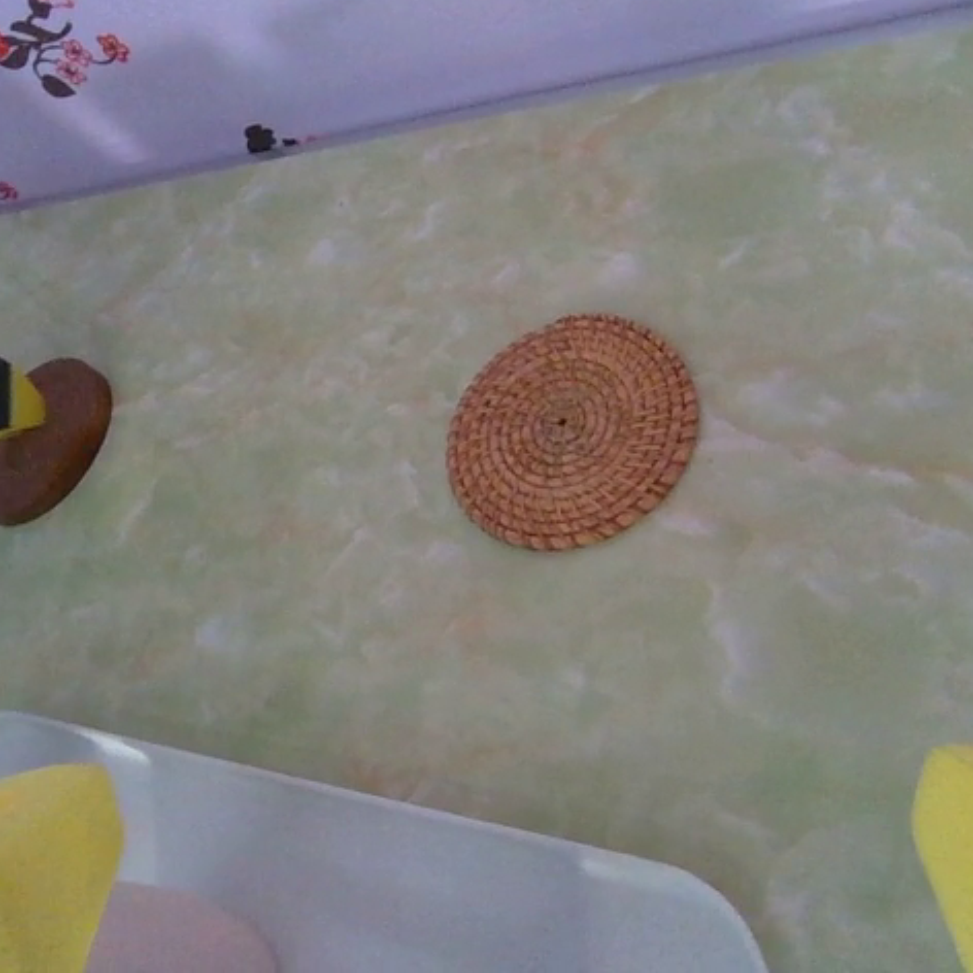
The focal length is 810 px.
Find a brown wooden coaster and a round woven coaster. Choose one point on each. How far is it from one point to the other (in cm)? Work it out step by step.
Brown wooden coaster: pixel (21, 477), depth ≈ 46.4 cm
Round woven coaster: pixel (574, 427), depth ≈ 33.0 cm
Offset across the image ≈ 31.0 cm
Depth offset = 46.4 − 33.0 = 13.4 cm
Straight-line distance = √(offset across the image² + depth offset²) = √(31.0² + 13.4²) = 33.8 cm
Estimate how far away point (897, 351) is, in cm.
29.0
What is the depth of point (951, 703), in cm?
23.6
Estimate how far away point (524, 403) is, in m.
0.345
